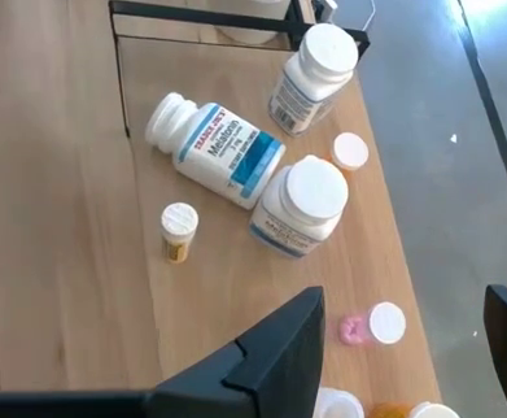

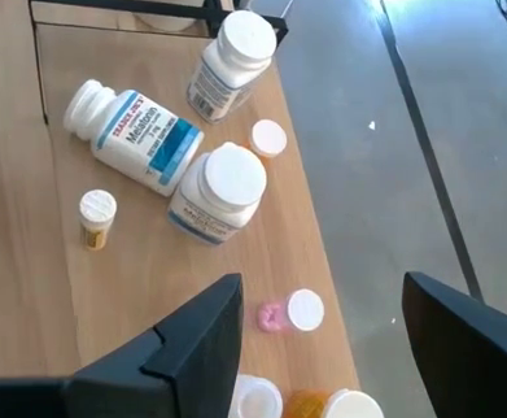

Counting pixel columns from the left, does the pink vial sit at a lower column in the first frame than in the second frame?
no
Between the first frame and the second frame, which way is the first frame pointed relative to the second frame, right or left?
left
